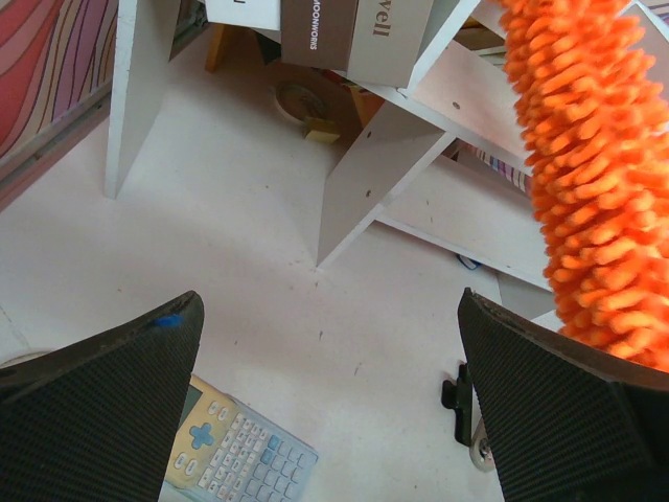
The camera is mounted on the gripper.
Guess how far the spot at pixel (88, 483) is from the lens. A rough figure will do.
Its depth is about 3 inches.
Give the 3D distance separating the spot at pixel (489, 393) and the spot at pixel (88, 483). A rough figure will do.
Just about 4 inches.
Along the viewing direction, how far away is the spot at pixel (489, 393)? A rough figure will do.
It's 5 inches away.
